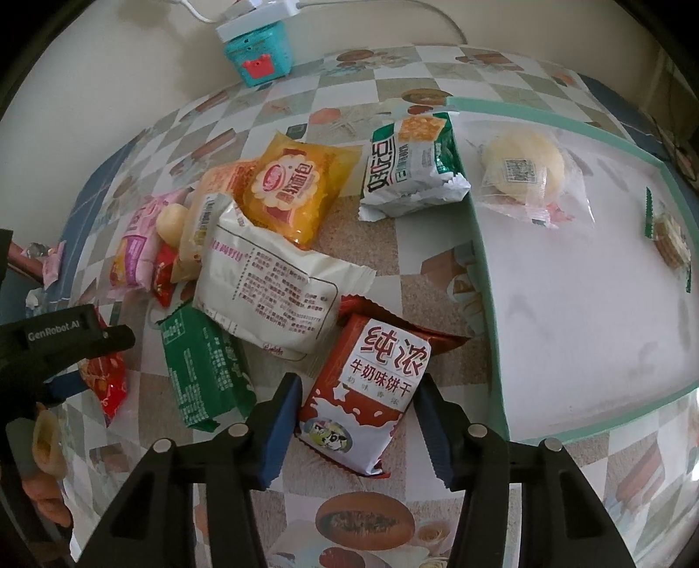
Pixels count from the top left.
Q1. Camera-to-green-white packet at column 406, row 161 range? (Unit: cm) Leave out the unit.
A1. 12.7

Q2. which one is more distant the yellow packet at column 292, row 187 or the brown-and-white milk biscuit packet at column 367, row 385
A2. yellow packet

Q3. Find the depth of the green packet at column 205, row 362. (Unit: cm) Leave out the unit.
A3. 12.5

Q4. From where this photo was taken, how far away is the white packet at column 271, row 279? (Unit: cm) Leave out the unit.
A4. 11.2

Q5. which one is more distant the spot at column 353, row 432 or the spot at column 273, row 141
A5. spot at column 273, row 141

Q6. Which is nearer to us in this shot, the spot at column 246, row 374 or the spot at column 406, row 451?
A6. spot at column 406, row 451

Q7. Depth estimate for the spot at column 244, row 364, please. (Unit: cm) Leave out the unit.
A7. 14.5

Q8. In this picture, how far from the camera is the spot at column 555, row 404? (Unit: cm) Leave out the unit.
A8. 10.9

